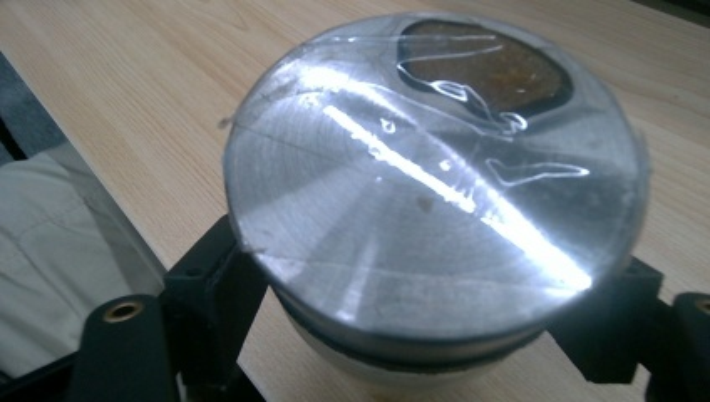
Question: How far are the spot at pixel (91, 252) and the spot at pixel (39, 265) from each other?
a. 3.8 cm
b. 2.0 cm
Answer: a.

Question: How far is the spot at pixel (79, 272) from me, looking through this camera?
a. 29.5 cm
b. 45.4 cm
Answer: a.

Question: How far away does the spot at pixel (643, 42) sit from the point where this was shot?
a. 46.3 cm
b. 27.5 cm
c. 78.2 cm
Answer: b.

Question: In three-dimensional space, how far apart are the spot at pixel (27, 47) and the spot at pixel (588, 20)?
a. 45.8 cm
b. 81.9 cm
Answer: a.

